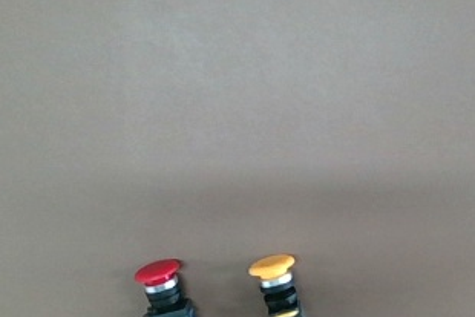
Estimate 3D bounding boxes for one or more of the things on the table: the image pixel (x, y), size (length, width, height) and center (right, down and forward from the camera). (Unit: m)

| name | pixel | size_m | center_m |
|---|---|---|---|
| yellow push button | [267, 268] | [0.036, 0.015, 0.029] | [0.030, 0.088, 0.487] |
| red push button | [157, 273] | [0.036, 0.014, 0.029] | [-0.065, 0.093, 0.493] |

